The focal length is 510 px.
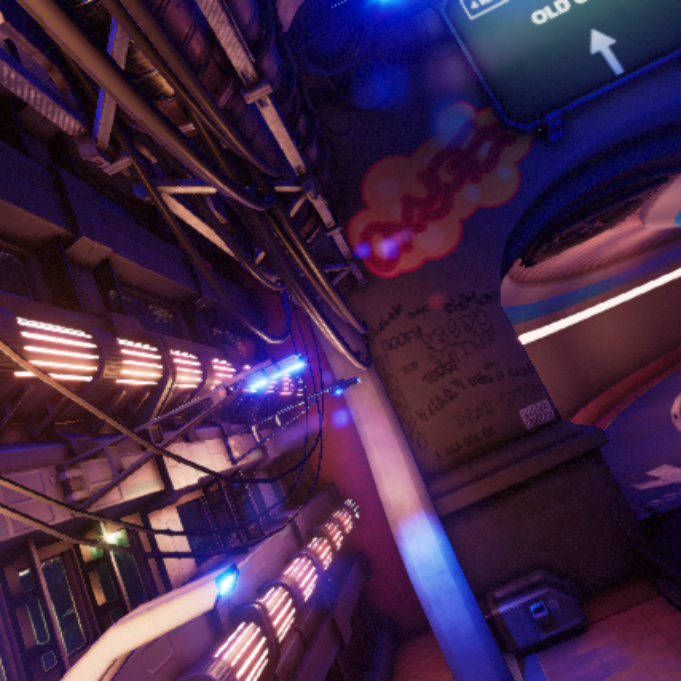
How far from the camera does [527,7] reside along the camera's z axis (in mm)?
16220

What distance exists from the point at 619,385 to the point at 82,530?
1872 inches

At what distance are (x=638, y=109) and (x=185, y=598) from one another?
1883cm

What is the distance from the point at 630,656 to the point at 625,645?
1.47 feet

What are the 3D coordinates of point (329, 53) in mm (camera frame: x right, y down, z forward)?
(-315, -8684, 15076)

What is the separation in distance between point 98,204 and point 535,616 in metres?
13.7

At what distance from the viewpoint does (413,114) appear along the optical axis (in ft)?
56.2

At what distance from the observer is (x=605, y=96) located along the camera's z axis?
52.8 ft

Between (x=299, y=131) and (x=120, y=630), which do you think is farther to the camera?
(x=299, y=131)

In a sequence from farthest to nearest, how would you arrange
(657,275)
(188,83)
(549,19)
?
(657,275) > (549,19) > (188,83)

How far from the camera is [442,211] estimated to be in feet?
54.3

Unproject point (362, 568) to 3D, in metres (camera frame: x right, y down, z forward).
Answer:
(0.77, 7.47, 17.11)

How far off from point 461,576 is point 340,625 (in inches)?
126

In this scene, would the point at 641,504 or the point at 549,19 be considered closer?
the point at 549,19

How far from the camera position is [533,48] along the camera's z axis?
1602 centimetres

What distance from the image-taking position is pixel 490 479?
14663mm

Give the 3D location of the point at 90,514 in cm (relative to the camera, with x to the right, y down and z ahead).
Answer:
(-146, 101, 307)

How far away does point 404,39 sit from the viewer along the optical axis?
1711cm

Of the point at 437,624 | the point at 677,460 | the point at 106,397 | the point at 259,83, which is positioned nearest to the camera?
the point at 259,83

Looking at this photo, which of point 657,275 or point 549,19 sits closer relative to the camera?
point 549,19

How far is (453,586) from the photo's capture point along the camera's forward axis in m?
11.5

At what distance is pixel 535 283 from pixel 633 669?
30.1 metres

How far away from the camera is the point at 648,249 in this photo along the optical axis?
162ft
